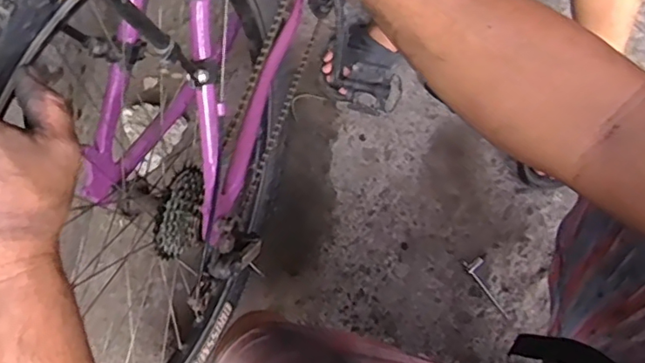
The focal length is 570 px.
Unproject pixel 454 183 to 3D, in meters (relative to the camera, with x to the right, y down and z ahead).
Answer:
(0.240, 0.004, 1.035)

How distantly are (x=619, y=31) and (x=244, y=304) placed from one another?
730mm

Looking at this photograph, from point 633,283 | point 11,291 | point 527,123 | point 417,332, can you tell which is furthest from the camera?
point 417,332

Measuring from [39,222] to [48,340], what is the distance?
0.07 meters

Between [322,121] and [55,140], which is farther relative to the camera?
[322,121]

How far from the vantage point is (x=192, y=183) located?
0.62 meters

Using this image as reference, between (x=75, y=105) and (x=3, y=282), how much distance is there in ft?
2.17

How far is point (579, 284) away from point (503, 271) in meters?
0.32

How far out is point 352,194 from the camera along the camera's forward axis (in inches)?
40.23

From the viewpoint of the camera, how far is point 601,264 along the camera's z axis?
0.65m

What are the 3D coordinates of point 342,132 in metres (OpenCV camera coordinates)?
(0.037, -0.093, 1.072)

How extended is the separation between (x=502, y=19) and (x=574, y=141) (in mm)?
100

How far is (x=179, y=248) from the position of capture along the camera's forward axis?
24.47 inches

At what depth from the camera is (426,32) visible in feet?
1.40

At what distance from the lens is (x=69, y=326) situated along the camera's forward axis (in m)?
0.32

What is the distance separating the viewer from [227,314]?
34.83 inches

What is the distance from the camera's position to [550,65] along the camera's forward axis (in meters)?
0.39

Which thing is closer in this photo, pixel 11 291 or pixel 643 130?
pixel 11 291

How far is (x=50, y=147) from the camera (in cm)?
33.3

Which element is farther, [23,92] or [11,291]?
[23,92]

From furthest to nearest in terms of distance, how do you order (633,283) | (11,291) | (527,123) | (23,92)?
(633,283)
(527,123)
(23,92)
(11,291)

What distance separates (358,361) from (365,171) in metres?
0.47

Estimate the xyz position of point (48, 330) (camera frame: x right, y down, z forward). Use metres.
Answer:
(-0.150, 0.081, 0.311)
